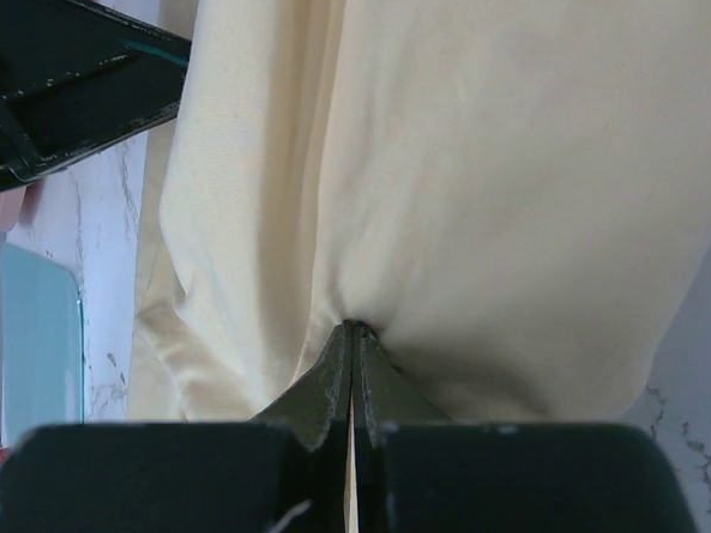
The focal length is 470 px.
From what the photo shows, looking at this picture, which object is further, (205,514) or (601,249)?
(601,249)

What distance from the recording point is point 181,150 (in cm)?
15.3

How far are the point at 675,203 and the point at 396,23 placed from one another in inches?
3.14

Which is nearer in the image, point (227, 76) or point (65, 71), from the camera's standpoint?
point (227, 76)

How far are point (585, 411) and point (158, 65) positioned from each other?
0.600 ft

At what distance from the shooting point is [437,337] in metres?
0.127

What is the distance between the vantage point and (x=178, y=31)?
0.744ft

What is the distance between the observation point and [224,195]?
15.1cm

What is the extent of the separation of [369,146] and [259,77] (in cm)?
3.8

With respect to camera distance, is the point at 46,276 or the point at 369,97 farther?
the point at 46,276

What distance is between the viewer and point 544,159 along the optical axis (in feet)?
0.351

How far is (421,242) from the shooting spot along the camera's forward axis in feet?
0.420

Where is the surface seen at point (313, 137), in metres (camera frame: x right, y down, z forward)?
(-0.013, -0.040, 0.147)

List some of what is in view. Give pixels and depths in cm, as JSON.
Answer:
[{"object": "yellow cloth", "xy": [493, 163], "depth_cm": 11.4}]

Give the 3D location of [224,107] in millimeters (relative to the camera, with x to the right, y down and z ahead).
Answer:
(-39, -48, 141)

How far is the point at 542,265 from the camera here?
10.9 centimetres

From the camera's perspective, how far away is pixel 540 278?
0.110 metres

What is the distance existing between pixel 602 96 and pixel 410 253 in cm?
5.9
